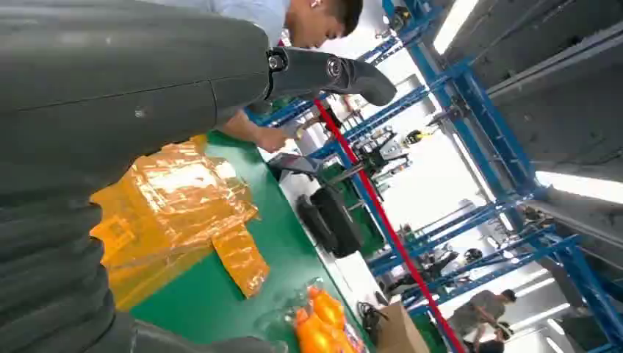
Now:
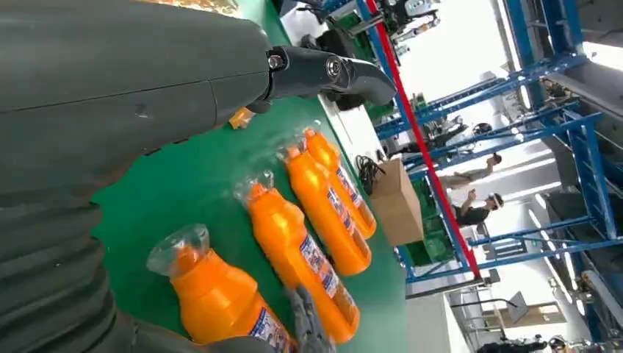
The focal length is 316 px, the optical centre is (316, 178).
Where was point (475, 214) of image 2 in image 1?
[489, 347]
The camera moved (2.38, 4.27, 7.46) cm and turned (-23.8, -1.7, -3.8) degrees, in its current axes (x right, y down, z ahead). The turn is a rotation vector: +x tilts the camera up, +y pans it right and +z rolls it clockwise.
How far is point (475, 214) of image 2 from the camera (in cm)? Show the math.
Match in image 1: (489, 347)
Lens distortion: small
Without the rotation = (489, 347) rotated by (23.8, 1.7, 3.8) degrees = (473, 213)
Parallax in x = 473 - 475 = -2 px, too small to triangulate
Depth ≈ 377.4 cm
